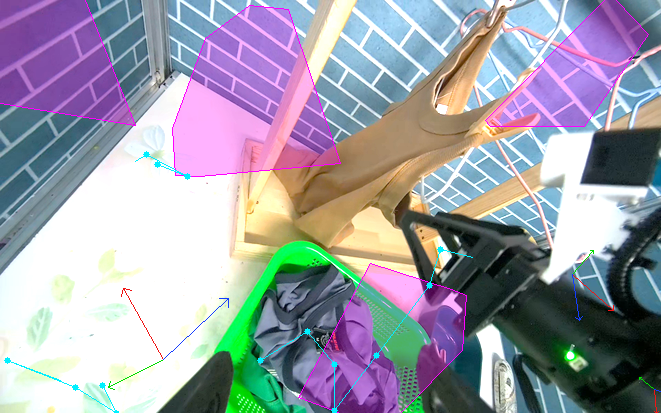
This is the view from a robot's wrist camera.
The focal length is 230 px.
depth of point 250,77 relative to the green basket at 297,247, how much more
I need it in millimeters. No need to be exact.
142 mm more distance.
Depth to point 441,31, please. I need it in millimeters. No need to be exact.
It's 406 mm away.
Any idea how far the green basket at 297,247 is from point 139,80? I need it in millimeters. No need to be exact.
The distance is about 511 mm.
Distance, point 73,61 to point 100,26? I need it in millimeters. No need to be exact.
Looks like 74 mm.
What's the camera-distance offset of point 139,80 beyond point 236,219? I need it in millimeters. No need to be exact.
90 mm, approximately.
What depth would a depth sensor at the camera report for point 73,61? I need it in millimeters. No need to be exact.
368 mm from the camera.
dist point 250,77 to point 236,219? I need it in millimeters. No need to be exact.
Best guess: 335 mm.
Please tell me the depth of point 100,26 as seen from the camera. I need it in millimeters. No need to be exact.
It's about 387 mm away.
